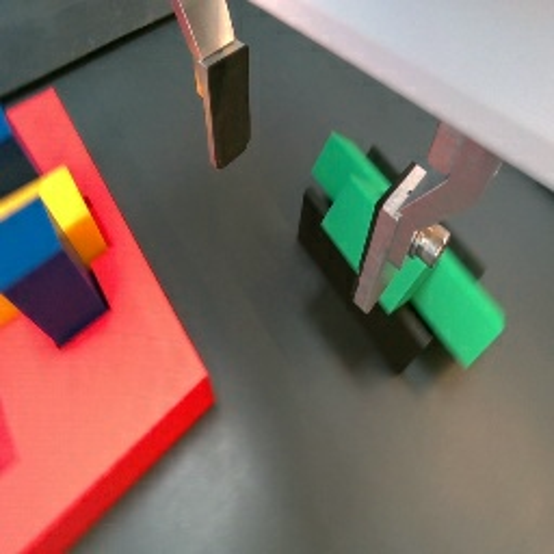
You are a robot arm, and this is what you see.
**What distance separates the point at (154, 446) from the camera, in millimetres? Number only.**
209

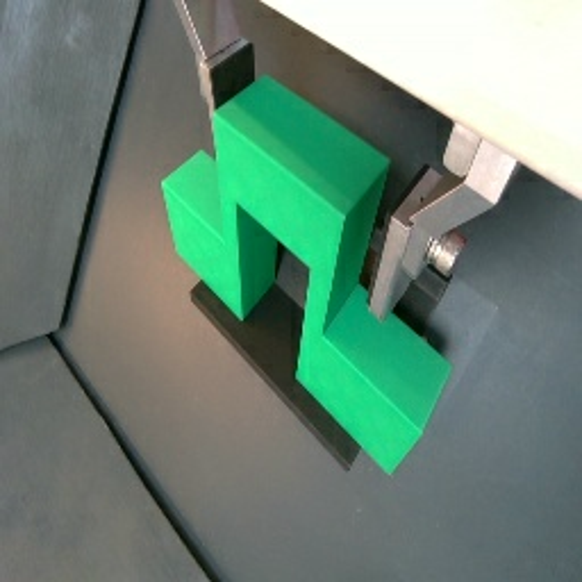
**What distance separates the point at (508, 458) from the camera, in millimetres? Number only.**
178

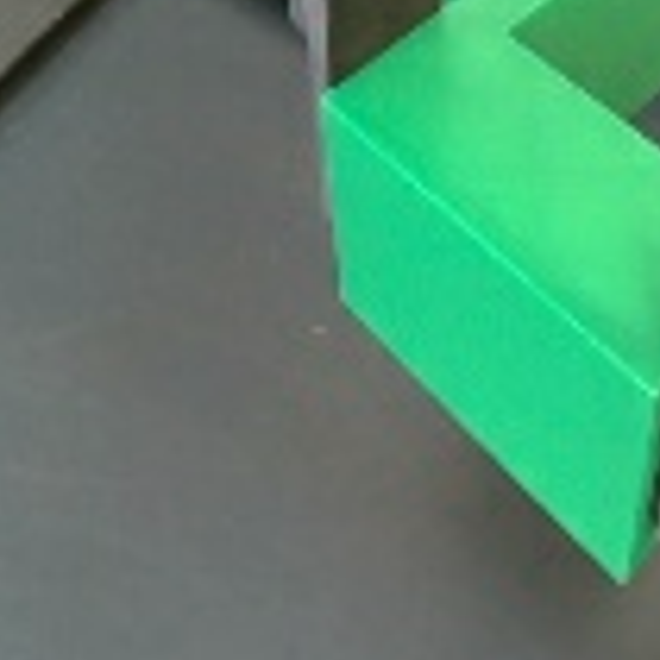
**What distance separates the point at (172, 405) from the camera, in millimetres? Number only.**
262

